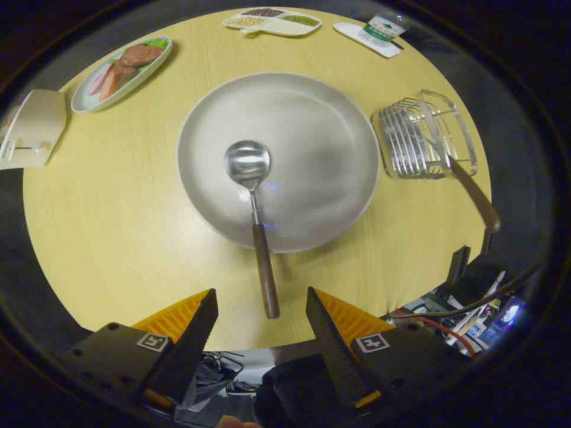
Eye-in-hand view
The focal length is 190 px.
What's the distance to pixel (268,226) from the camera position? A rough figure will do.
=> about 8 inches
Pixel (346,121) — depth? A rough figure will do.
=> about 7 inches
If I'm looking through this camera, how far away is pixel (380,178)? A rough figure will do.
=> about 9 inches
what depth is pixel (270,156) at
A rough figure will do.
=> about 8 inches
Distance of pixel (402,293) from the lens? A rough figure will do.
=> about 10 inches
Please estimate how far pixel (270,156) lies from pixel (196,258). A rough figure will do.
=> about 6 inches
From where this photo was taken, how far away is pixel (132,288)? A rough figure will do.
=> about 7 inches
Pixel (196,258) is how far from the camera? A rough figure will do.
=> about 8 inches
